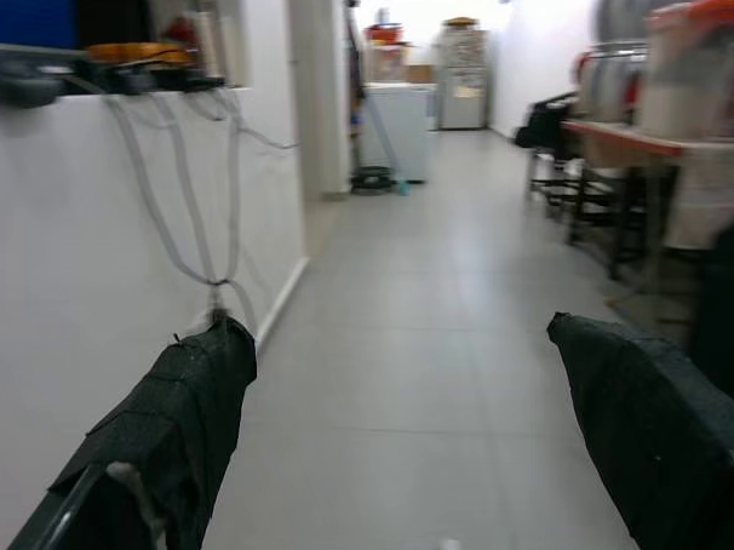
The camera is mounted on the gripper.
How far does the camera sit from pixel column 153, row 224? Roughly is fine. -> Pixel column 153, row 224 sits about 93 cm away.
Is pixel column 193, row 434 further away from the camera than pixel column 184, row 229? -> no
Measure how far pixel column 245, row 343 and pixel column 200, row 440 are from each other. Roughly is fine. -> Roughly 3 cm.
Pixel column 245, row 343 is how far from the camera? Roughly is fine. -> I'd estimate 10 cm.
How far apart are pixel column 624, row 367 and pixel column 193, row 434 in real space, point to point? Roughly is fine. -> Somewhere around 7 cm.
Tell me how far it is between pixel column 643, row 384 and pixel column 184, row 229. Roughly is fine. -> They're about 106 cm apart.
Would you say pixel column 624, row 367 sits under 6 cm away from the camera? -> no
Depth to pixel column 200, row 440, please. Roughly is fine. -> Maybe 8 cm.
